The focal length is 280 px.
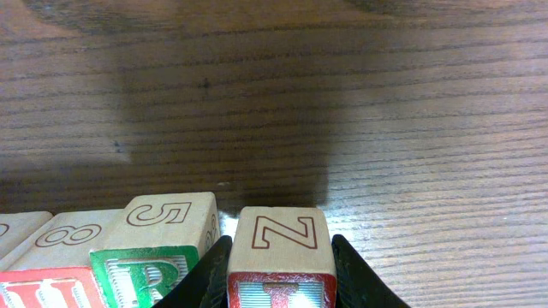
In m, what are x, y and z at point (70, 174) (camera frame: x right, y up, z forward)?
(-0.073, -0.007, 0.098)

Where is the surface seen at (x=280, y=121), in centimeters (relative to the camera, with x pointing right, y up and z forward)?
(0.2, 1.1, 9.6)

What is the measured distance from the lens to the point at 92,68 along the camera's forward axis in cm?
8.6

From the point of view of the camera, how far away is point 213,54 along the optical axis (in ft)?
0.285

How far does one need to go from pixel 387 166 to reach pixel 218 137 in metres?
0.063

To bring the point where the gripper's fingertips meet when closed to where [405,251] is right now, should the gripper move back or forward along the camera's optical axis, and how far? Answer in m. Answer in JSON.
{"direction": "forward", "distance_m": 0.024}

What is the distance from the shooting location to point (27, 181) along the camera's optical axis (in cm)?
9.8

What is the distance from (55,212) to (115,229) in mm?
40

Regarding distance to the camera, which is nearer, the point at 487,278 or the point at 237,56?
the point at 237,56

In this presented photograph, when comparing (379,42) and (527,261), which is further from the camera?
(527,261)

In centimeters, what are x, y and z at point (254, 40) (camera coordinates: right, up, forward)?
(-0.7, 3.5, 8.6)

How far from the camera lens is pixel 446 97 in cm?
9.6

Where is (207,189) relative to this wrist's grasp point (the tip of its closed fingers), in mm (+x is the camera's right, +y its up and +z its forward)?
(-24, 21, 8)

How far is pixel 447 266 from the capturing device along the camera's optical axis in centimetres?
12.4

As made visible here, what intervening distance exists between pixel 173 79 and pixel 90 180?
0.049m

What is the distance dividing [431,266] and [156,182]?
0.122 m

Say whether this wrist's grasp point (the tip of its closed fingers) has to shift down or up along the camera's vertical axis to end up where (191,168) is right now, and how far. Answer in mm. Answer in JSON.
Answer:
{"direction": "up", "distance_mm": 28}

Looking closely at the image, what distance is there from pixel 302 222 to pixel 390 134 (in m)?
0.045

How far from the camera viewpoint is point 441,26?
0.287ft

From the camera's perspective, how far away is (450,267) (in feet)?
0.407

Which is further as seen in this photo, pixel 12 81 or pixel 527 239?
pixel 527 239

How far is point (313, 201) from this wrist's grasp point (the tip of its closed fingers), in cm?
2.5

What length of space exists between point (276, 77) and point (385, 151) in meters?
0.048

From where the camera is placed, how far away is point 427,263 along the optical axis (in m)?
0.122

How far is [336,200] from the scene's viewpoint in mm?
108
